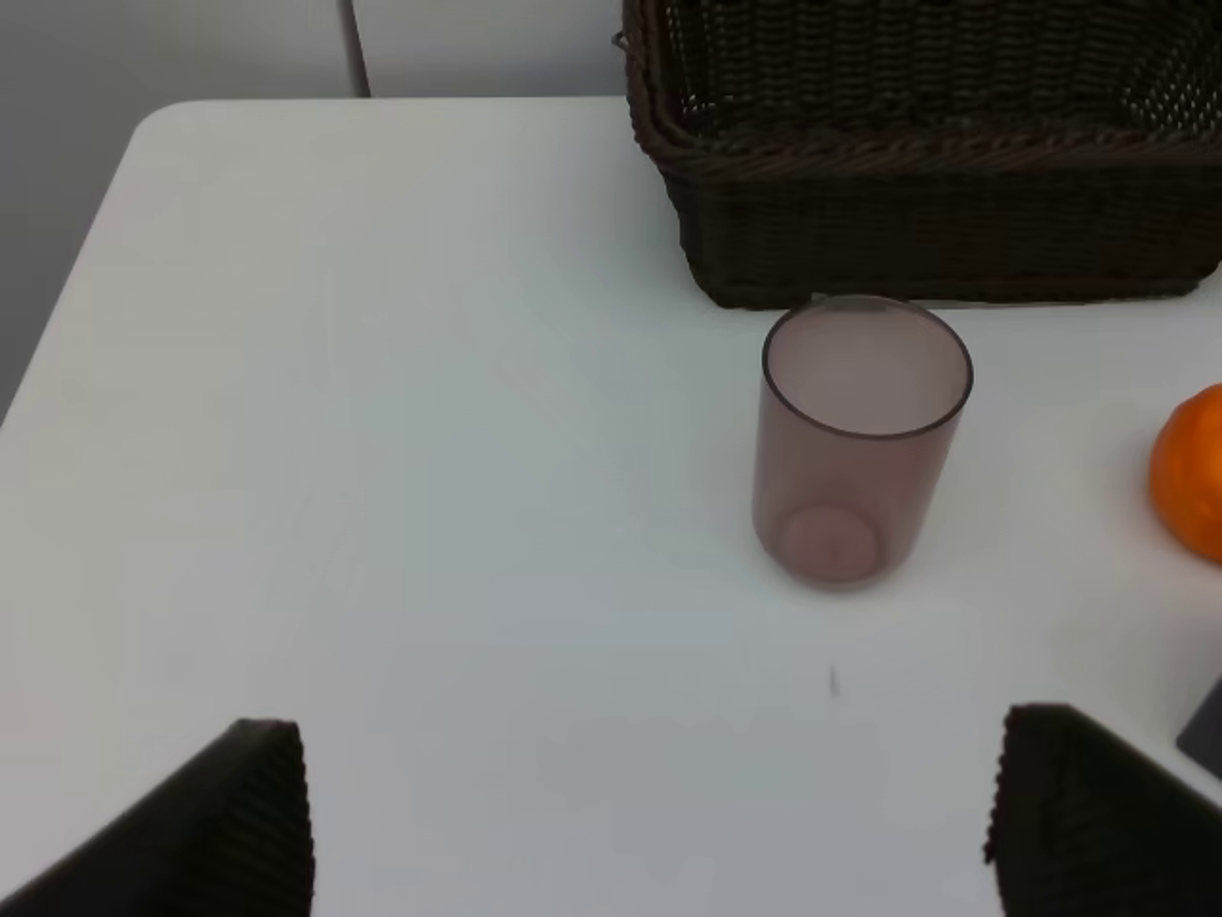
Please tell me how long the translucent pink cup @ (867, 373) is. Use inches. About 4.1 in
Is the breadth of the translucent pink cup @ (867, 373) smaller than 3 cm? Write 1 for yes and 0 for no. 0
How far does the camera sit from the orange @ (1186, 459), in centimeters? About 43.4 cm
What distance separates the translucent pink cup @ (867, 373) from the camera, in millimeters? About 406 mm
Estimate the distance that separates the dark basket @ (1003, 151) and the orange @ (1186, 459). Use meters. About 0.136 m
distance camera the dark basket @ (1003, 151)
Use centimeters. About 45.2 cm
